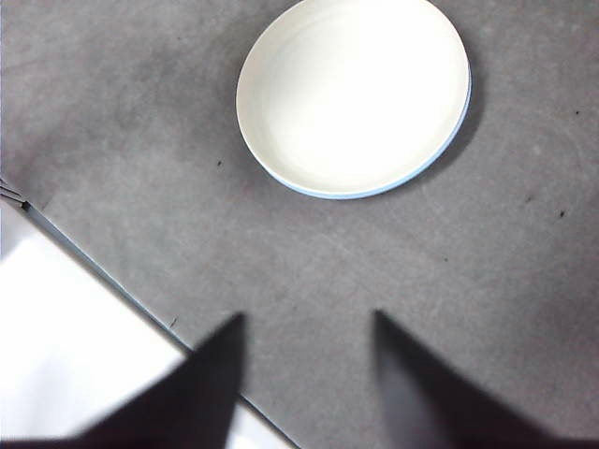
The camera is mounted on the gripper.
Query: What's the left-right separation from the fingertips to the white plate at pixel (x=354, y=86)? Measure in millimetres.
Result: right 44
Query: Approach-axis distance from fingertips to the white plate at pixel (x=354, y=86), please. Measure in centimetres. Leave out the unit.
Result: 31.2
